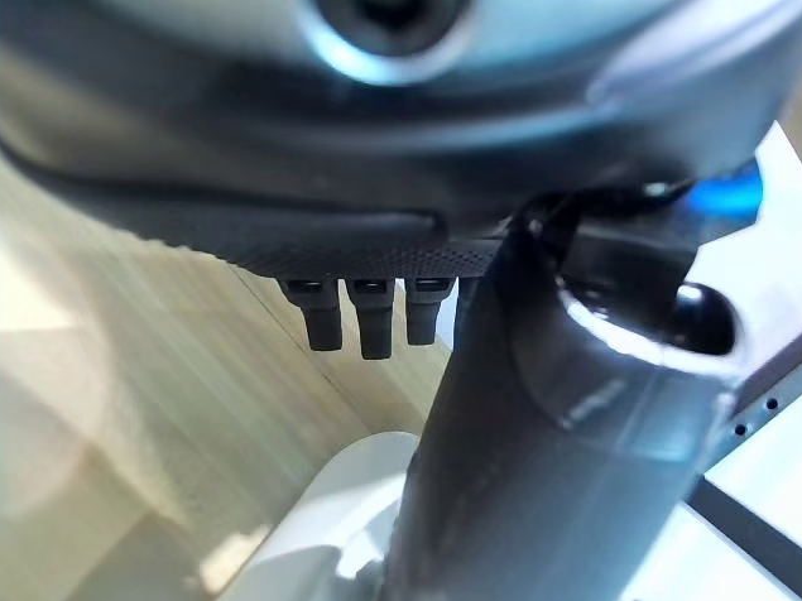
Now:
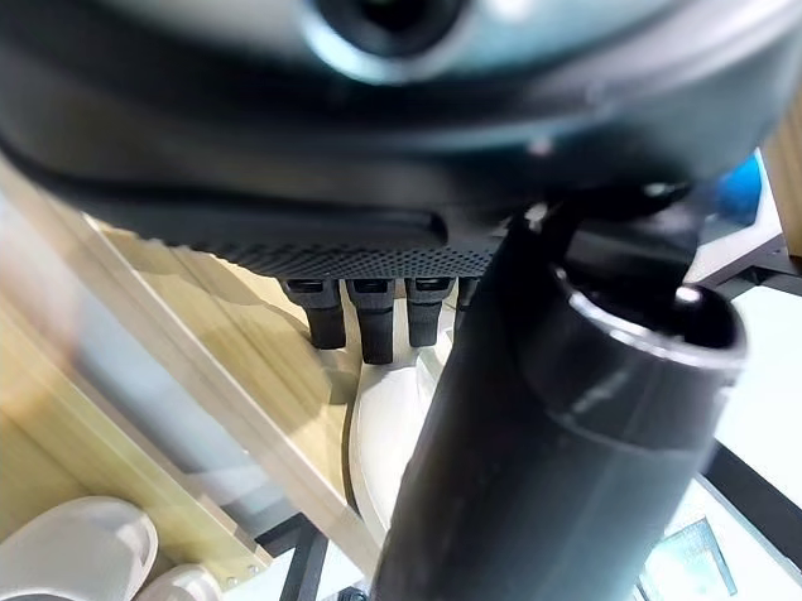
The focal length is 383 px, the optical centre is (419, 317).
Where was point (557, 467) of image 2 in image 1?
on the gripper
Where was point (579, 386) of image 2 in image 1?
on the gripper
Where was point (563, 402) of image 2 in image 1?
on the gripper
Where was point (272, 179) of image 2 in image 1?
on the gripper
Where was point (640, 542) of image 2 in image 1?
on the gripper
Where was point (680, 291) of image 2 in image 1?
on the gripper
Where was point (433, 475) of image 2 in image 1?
on the gripper
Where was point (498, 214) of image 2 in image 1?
on the gripper
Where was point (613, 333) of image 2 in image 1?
moved
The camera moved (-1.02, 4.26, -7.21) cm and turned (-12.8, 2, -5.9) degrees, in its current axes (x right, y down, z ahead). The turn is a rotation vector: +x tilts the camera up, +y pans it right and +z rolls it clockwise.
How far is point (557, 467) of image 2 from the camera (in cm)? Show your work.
Same point in image 1: it moves with the camera, so can't triangulate
Depth ≈ 5.8 cm
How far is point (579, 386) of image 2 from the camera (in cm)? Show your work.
Same point in image 1: it moves with the camera, so can't triangulate
Depth ≈ 5.3 cm
